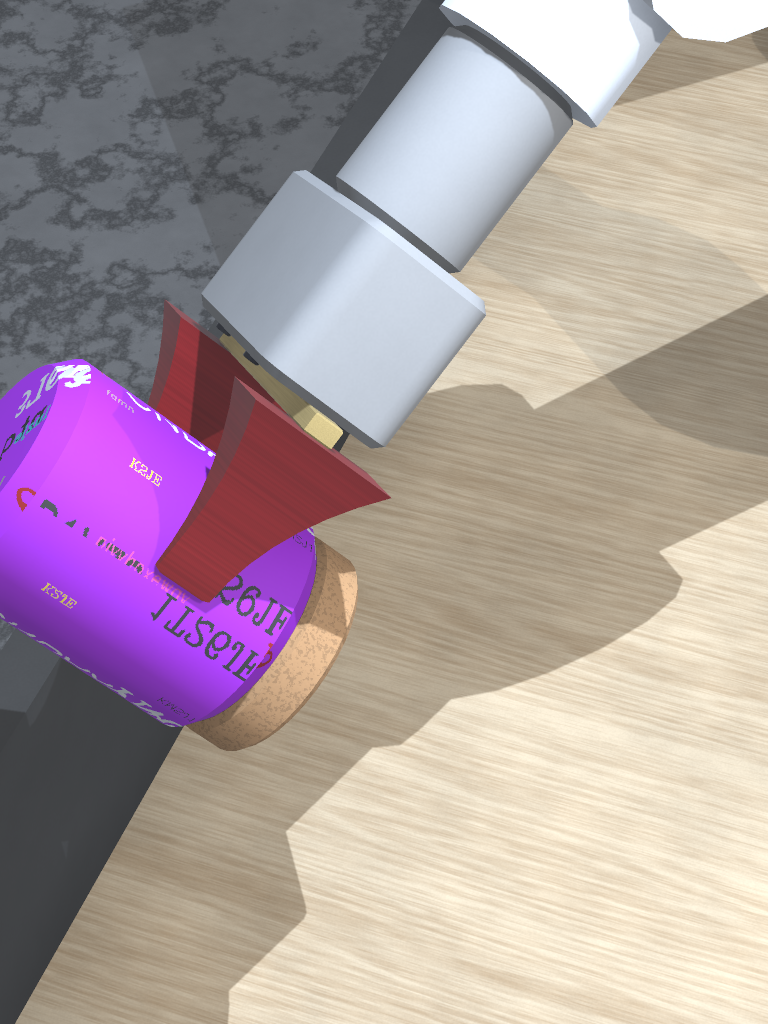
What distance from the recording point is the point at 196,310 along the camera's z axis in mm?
2050

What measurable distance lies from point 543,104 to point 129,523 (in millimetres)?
154

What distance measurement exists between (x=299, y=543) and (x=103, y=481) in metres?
0.062

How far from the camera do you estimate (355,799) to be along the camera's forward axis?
93.6 cm

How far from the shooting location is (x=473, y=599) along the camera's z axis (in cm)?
100.2

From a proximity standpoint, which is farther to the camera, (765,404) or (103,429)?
(765,404)

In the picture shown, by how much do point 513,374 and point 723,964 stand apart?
1.019ft

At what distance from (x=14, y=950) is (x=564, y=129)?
0.360 m

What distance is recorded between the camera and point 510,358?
3.604 feet

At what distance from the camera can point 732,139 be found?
3.929 feet

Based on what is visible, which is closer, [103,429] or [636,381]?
[103,429]

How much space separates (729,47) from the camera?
1.248m

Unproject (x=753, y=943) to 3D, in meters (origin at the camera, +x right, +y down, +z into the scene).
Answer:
(0.130, 0.152, 0.885)

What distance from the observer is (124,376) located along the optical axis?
1.999m

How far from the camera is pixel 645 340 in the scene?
3.618 feet

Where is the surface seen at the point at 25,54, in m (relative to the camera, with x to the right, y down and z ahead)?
(-0.329, -0.419, 2.303)

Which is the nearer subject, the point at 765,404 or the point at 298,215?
the point at 298,215

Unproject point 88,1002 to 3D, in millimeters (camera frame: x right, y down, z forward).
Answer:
(-103, 172, 880)

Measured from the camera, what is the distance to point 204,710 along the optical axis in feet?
2.211

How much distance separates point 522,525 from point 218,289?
0.353 m

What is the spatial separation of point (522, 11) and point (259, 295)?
10.1 centimetres
